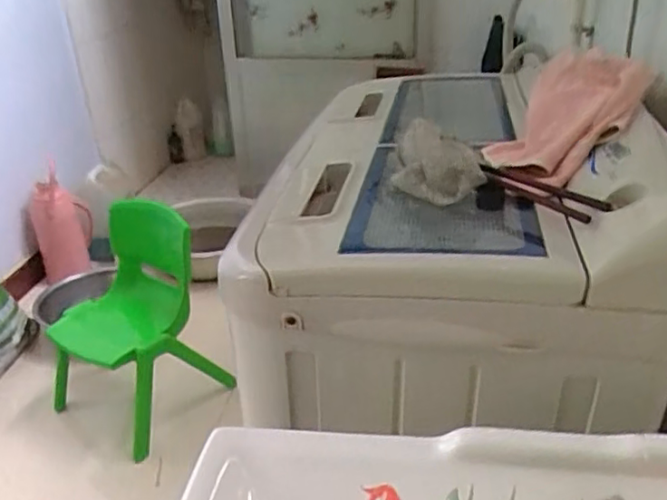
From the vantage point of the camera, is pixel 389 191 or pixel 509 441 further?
pixel 389 191

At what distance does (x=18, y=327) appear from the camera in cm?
202.5

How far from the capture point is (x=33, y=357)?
6.636 ft

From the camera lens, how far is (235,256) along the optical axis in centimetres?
62.7

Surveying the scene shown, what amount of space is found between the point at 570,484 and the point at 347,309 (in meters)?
0.23

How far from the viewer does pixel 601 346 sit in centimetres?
53.7

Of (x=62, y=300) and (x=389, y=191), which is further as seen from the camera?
(x=62, y=300)

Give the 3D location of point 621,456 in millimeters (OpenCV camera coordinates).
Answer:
(210, 151, 451)

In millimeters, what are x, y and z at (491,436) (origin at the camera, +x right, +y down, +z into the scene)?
(120, 141, 472)

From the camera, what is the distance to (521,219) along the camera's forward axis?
0.63 m

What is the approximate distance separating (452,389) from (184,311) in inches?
49.64

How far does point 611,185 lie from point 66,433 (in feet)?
5.92

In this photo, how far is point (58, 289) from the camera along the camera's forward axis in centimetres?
231.9

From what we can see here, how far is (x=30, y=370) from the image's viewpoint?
2002mm

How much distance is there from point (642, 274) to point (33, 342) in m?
2.03

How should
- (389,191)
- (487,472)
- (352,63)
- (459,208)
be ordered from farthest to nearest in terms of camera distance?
1. (352,63)
2. (389,191)
3. (459,208)
4. (487,472)

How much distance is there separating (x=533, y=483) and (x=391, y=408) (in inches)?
7.76

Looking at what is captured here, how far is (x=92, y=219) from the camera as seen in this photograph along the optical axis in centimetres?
252.6

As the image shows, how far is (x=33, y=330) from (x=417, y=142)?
74.24 inches

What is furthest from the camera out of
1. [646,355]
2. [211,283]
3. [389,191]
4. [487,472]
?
[211,283]

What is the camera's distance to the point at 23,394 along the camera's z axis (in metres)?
1.95

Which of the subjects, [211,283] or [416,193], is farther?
[211,283]

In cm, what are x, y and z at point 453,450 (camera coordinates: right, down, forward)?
(9.1, 15.2, 47.2)
